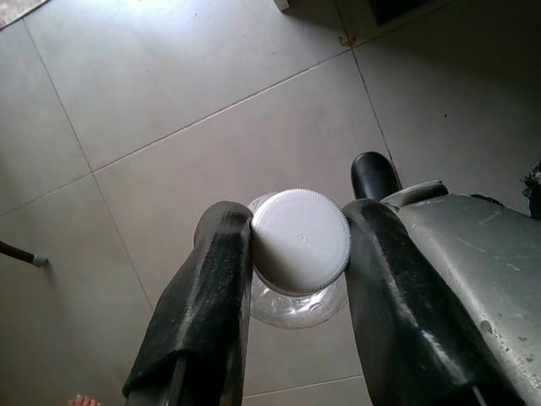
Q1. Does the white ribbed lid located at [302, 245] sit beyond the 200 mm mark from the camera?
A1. No.

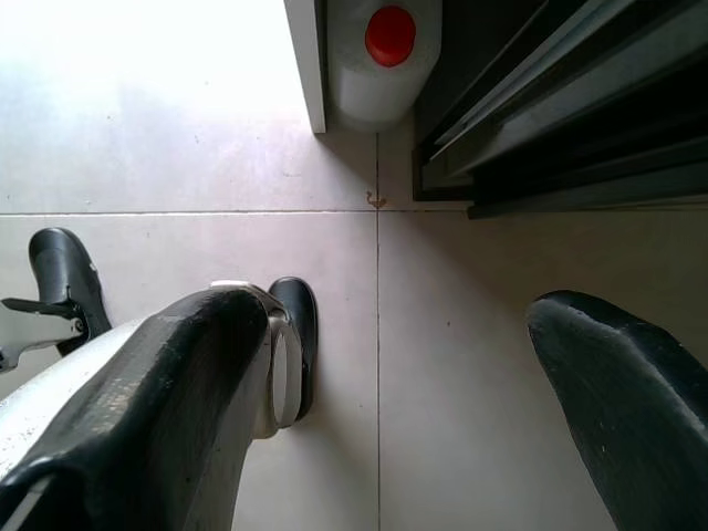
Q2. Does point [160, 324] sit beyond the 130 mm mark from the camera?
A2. No.

